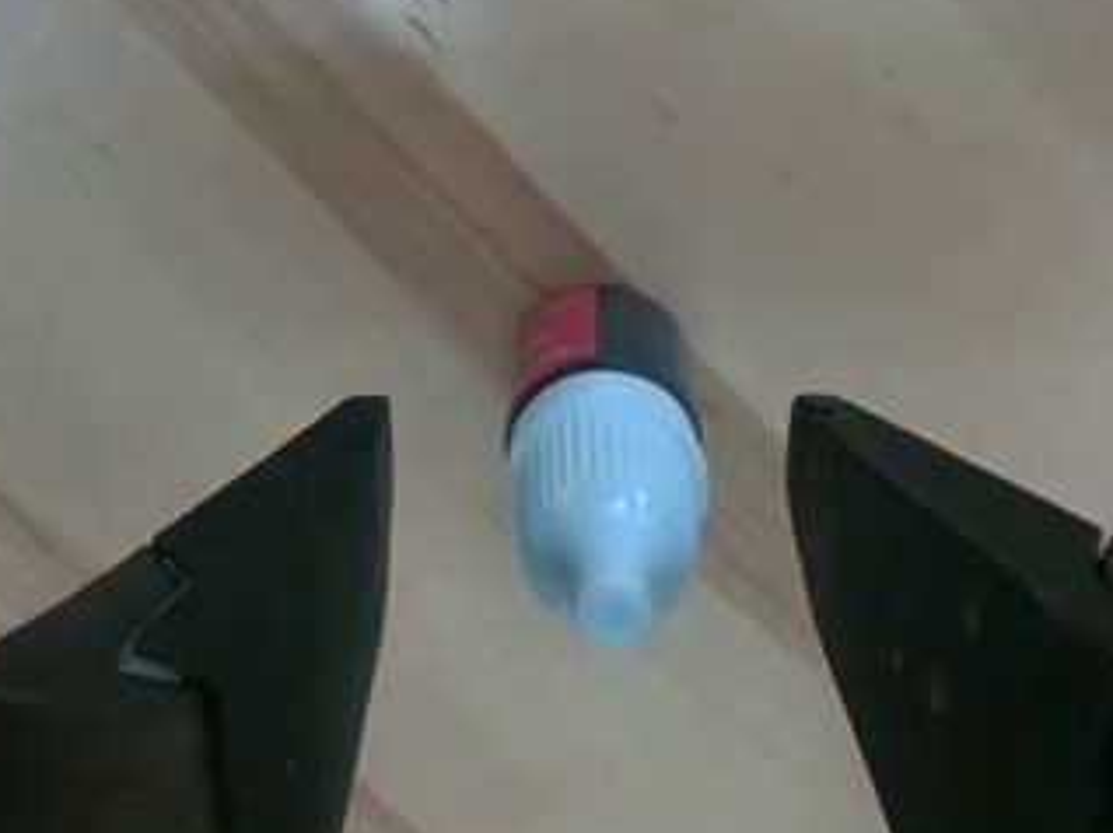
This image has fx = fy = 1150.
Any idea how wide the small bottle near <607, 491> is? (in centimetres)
Around 1.7 centimetres
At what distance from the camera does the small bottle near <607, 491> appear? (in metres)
Around 0.089 metres
